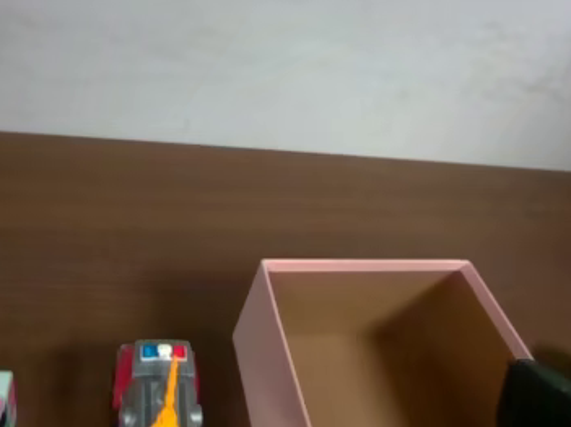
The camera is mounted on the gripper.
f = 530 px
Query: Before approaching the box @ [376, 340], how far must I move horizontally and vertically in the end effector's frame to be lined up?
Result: right: 11.2 cm / down: 25.4 cm
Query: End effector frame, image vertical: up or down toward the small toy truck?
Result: down
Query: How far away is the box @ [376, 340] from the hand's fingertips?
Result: around 41.7 cm
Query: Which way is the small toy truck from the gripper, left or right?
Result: left
